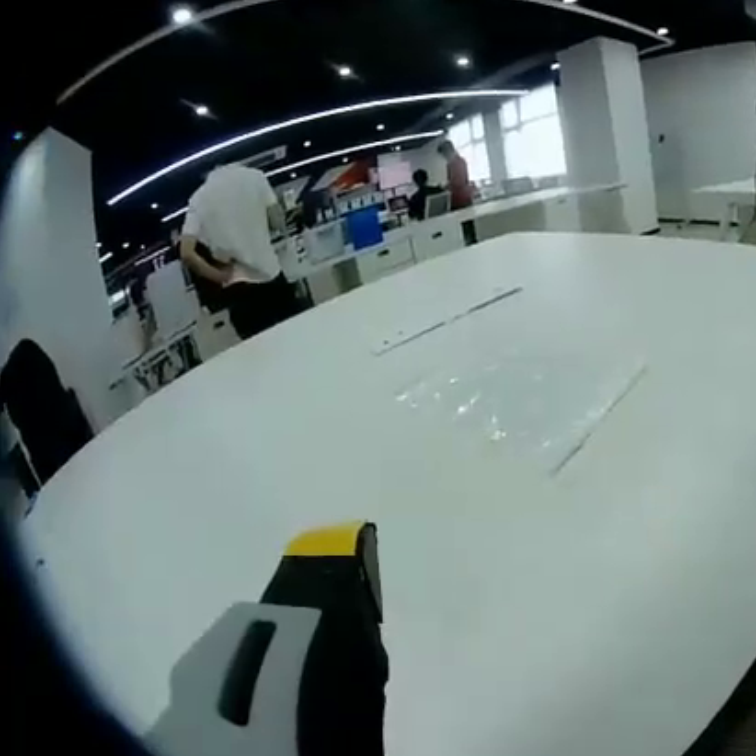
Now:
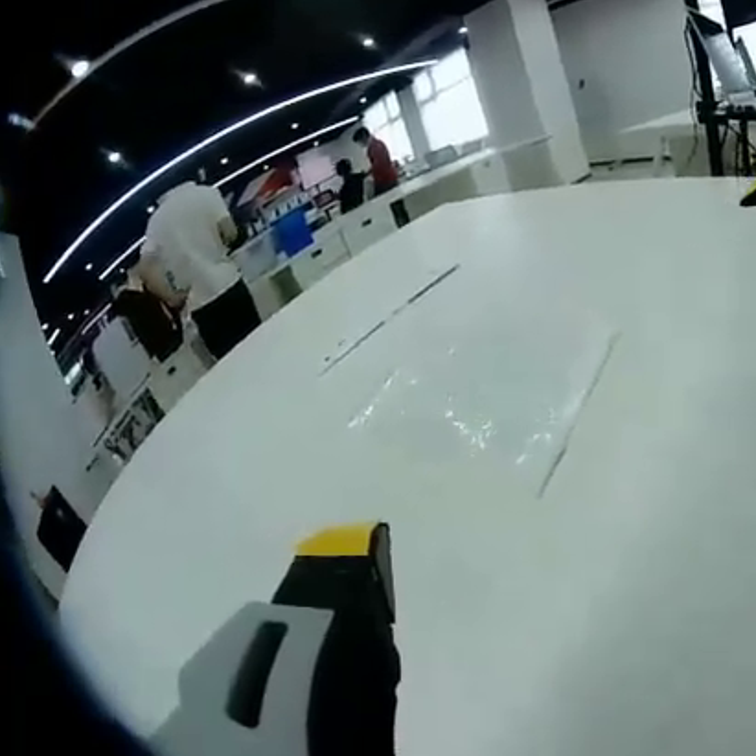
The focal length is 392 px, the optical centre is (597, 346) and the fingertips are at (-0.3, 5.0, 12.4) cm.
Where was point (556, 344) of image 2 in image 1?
[591, 368]
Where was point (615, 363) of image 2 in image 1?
[638, 391]
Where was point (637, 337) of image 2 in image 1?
[663, 374]
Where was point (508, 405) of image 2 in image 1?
[537, 411]
